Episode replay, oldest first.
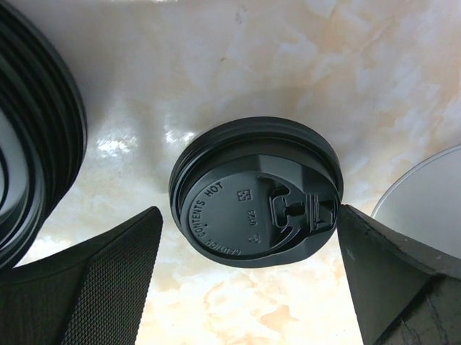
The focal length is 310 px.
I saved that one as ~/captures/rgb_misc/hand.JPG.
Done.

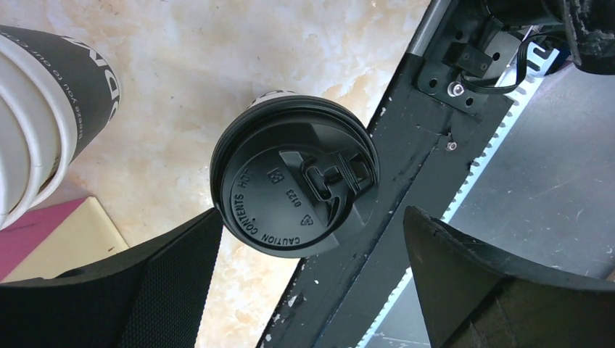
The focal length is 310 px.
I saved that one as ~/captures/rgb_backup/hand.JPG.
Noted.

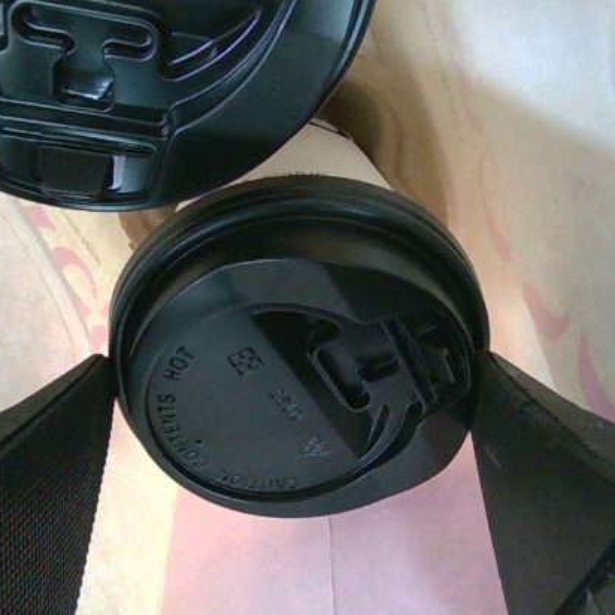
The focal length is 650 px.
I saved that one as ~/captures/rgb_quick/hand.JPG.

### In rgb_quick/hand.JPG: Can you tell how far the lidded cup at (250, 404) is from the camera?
About 13.4 cm.

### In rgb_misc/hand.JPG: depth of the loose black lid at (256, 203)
About 13.9 cm.

